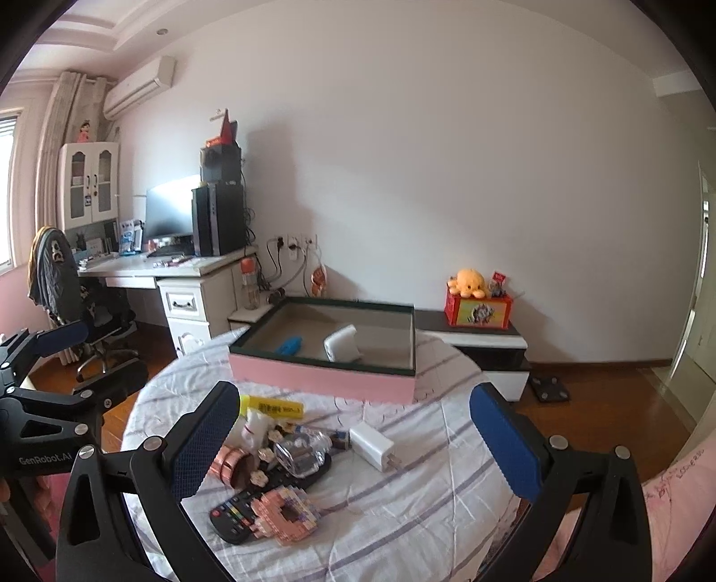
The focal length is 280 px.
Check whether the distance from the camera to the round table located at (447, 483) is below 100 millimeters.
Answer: No
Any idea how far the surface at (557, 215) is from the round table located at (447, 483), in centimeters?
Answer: 160.0 centimeters
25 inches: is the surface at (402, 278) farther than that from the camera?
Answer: Yes
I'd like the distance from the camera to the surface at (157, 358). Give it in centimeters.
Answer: 159.0 centimeters
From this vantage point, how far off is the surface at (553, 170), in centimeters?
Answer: 110.9 centimeters
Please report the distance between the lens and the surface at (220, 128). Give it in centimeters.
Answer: 107.6 centimeters
